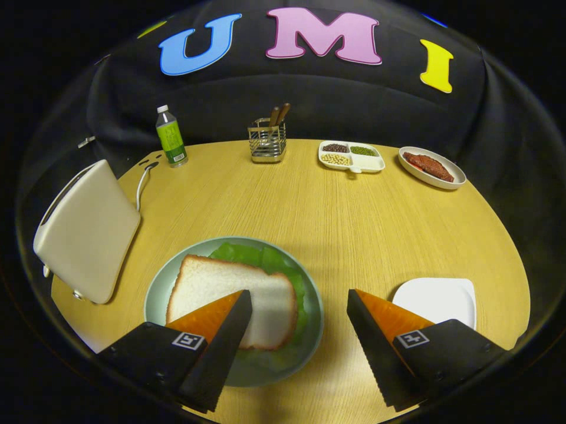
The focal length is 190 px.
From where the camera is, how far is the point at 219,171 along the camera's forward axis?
1.424 feet

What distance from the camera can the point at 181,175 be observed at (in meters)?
0.44

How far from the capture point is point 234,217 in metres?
0.31

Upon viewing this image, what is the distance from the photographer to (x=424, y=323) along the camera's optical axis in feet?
0.22

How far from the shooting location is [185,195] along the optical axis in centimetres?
36.7

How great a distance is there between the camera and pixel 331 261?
0.23m

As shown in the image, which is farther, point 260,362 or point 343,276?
point 343,276

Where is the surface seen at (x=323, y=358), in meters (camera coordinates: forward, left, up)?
(0.137, -0.036, -0.171)

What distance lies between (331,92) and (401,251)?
0.52 m

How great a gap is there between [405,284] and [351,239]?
0.342 ft

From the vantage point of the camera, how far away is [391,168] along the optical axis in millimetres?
402

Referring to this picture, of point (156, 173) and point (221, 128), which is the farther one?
point (221, 128)

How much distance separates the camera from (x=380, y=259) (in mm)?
225

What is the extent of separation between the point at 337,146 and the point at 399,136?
0.888 ft

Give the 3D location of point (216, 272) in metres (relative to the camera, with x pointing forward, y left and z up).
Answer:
(0.192, 0.074, -0.075)

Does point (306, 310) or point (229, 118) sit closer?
point (306, 310)

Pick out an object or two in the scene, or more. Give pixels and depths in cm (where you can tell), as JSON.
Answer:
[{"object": "bottle", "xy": [171, 136], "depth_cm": 42.2}, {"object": "wire utensil holder", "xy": [266, 141]}, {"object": "round wooden desk", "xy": [332, 218], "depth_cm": 29.1}, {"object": "cream toaster", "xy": [88, 232]}, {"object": "white tray", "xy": [442, 297], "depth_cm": 15.7}, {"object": "pale green plate", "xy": [155, 300], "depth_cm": 16.3}]

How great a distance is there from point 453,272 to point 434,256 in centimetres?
4.6
